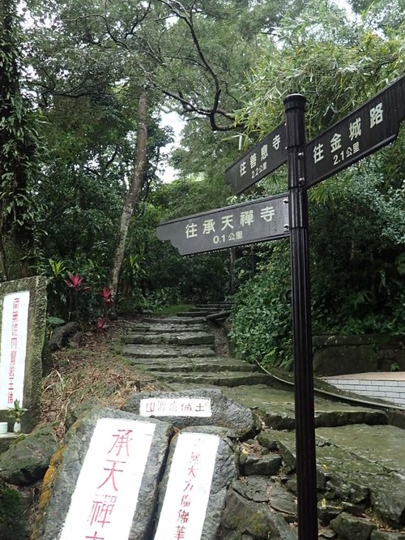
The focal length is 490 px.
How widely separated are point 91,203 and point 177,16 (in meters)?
4.52

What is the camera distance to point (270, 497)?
3678 millimetres

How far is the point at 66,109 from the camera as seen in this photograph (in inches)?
389

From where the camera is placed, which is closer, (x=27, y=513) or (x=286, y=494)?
(x=286, y=494)

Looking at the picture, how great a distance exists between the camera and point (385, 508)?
3076 mm

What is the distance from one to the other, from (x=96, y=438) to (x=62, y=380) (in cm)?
262

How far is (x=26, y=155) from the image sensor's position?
24.0 ft

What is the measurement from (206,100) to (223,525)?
903 centimetres

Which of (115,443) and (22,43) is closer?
(115,443)

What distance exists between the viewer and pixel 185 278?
1517 centimetres

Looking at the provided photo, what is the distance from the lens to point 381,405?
5.36 meters

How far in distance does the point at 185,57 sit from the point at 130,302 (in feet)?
19.3

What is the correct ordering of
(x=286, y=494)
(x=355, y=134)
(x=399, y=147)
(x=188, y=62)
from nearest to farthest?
(x=355, y=134) → (x=286, y=494) → (x=399, y=147) → (x=188, y=62)

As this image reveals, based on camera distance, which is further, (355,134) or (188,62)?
(188,62)

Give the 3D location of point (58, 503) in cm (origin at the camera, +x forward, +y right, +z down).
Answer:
(394, -114, 185)

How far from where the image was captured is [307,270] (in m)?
2.13

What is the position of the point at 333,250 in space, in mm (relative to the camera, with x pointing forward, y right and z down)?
(7294, 1962, -303)

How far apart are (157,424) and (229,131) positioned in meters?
7.94

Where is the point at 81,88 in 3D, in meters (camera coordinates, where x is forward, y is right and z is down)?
(9.77, -2.47, -3.70)

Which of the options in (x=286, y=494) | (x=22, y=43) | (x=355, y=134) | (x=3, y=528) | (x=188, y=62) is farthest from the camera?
(x=188, y=62)

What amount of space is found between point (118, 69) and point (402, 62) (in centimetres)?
622

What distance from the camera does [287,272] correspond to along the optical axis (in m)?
8.07

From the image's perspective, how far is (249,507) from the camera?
361cm
